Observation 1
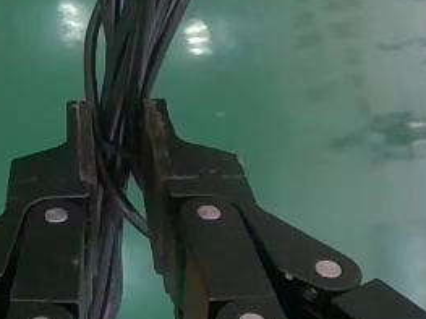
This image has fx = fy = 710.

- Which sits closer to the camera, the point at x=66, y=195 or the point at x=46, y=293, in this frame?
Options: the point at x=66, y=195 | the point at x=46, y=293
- the point at x=46, y=293
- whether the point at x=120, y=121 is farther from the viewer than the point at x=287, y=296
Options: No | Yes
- Yes
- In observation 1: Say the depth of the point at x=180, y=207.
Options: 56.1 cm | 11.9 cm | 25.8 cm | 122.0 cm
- 11.9 cm
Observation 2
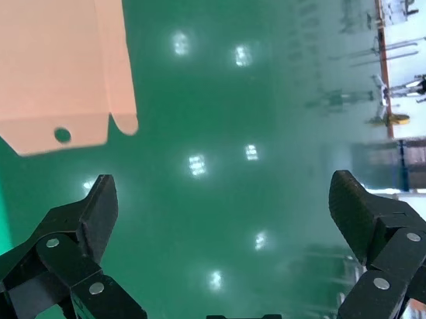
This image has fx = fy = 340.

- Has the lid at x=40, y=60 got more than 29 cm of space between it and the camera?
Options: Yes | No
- Yes
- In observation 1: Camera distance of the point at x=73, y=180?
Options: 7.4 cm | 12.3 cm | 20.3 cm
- 12.3 cm
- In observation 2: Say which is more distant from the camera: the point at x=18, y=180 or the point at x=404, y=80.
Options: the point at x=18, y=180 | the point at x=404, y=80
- the point at x=404, y=80
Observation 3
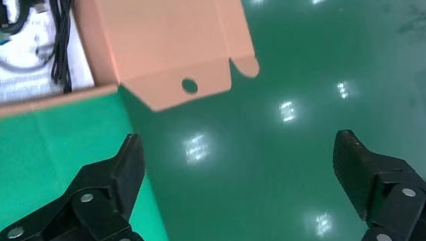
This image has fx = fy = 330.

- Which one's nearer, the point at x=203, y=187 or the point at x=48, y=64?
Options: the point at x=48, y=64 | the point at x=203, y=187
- the point at x=48, y=64
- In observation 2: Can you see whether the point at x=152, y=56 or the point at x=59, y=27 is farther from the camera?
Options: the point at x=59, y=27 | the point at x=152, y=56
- the point at x=152, y=56
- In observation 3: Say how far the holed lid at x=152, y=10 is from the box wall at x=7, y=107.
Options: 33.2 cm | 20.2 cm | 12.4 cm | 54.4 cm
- 20.2 cm
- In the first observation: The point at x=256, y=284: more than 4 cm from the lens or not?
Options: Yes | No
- Yes
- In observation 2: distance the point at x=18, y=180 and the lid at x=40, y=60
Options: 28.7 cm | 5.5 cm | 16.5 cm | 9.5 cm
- 16.5 cm
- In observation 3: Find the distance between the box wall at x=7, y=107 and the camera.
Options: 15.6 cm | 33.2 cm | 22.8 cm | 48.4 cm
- 33.2 cm
